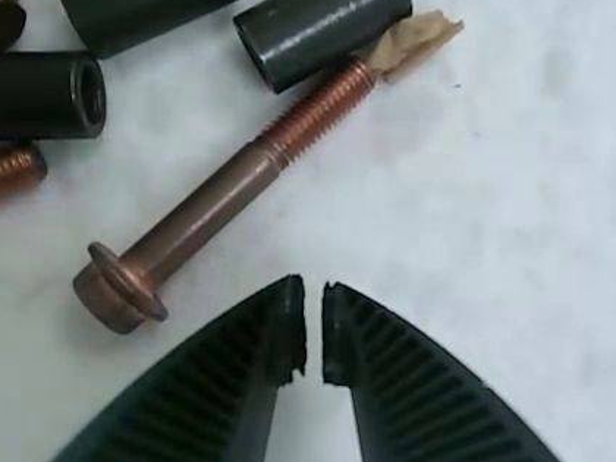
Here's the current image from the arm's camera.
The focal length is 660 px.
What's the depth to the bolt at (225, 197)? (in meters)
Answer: 0.139 meters
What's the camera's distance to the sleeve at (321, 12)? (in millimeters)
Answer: 136 millimeters
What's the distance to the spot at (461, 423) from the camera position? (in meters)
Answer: 0.093 meters
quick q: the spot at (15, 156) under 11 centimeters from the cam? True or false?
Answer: False
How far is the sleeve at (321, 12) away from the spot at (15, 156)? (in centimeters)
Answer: 7.1 centimeters
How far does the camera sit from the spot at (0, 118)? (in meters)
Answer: 0.139 meters
